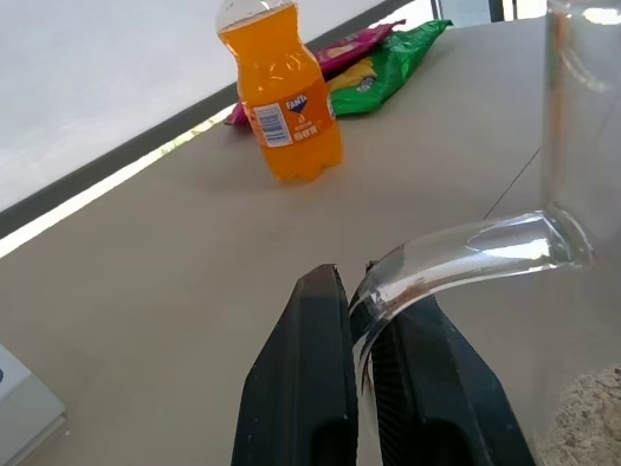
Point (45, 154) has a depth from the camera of 61.6 centimetres.
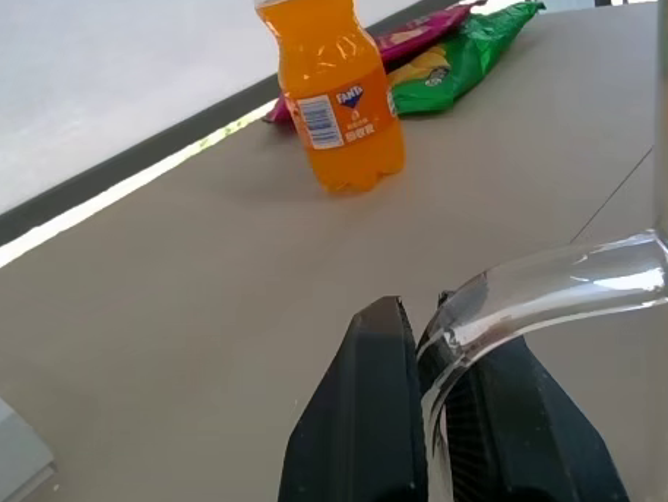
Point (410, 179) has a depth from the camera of 39.0 centimetres.
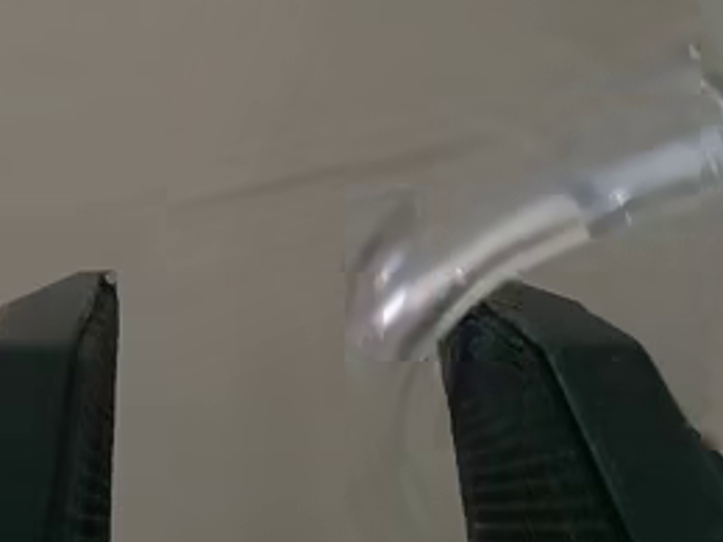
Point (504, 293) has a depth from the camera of 9.4 centimetres.
